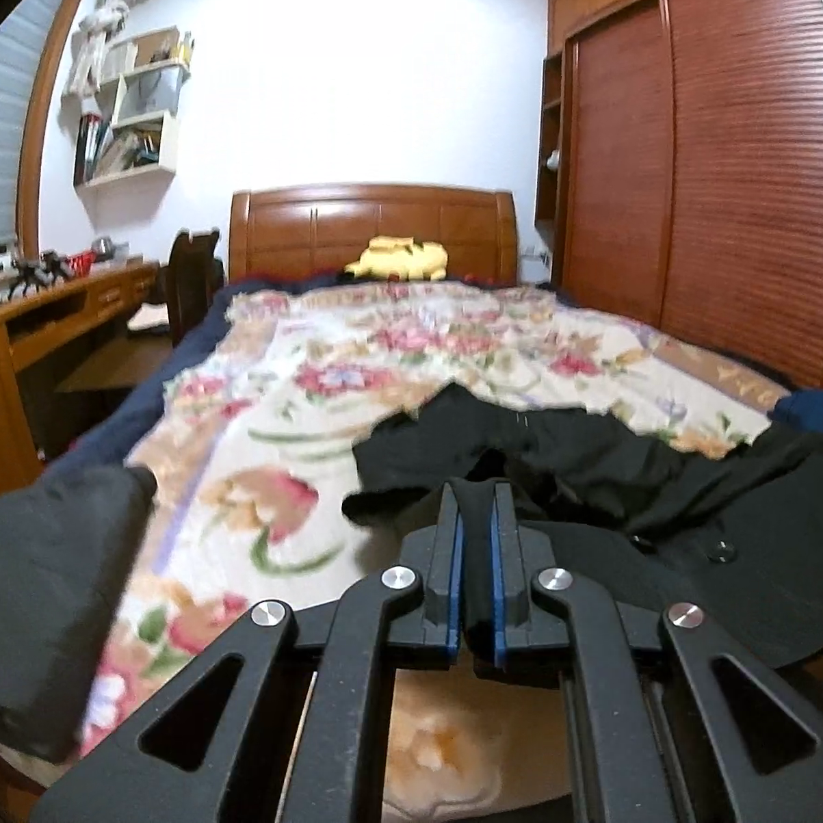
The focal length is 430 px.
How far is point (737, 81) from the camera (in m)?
0.778
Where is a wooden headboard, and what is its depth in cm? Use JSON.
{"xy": [296, 231], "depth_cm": 171.0}
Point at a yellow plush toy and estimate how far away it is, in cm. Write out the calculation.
Location: (391, 256)
Endpoints: (360, 257), (447, 259)
Span in pixels = sqrt((447 - 360)^2 + (259 - 257)^2) = 87 px
Physical span ≈ 37.6 cm
Distance from the camera = focal length * physical span / span in pixels = 430 * 37.6 / 87 = 185.8 cm
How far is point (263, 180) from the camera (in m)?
1.635
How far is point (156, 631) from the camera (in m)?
0.230
